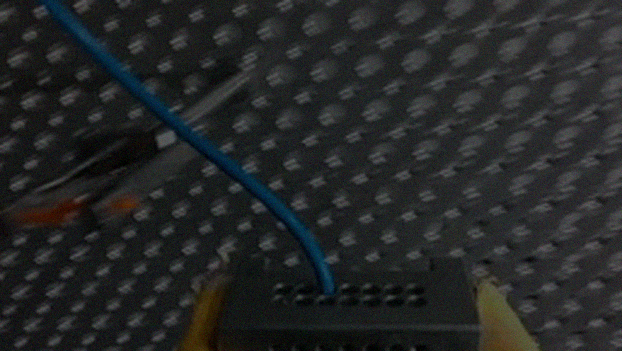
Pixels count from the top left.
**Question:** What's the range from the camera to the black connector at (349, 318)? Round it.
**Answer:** 0.12 meters

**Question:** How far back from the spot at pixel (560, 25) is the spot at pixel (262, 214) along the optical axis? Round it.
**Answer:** 0.05 meters

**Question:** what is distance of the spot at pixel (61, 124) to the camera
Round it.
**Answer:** 0.35 meters

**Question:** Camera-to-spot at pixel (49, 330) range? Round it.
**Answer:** 0.39 meters

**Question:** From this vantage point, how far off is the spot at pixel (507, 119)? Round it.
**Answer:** 0.31 meters

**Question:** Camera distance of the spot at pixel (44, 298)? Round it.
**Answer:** 0.39 meters

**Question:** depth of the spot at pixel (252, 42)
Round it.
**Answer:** 0.32 meters

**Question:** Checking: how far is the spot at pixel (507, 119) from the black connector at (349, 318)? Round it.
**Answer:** 0.21 meters

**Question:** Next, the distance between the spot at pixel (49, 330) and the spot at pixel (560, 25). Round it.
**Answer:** 0.30 meters

